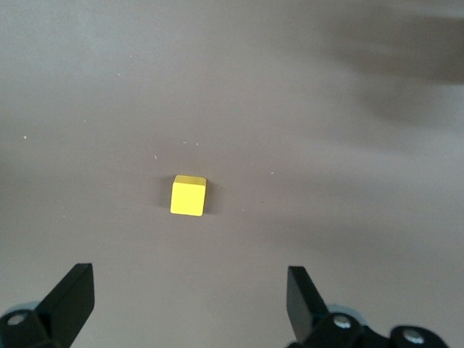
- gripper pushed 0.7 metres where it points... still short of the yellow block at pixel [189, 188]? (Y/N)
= N
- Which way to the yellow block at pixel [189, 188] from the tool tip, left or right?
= left
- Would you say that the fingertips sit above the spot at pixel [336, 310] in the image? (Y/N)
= Y
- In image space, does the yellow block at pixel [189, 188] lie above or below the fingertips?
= above
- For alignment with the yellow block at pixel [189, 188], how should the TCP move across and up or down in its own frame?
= left by 0.025 metres; down by 0.031 metres
